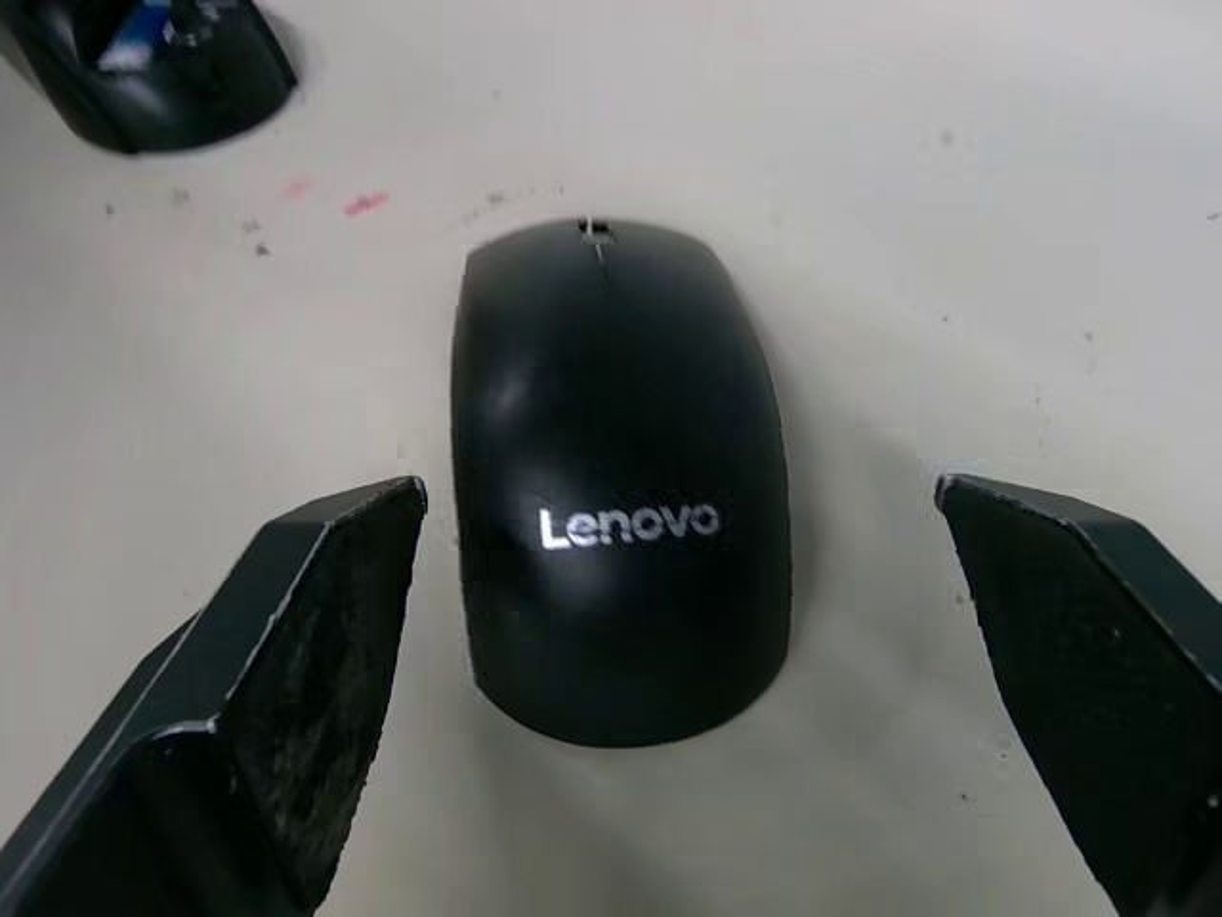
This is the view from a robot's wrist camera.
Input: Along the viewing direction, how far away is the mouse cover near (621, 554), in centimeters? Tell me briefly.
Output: The depth of the mouse cover near (621, 554) is 11 cm.
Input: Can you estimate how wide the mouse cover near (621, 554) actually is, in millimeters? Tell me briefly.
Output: The width of the mouse cover near (621, 554) is 53 mm.
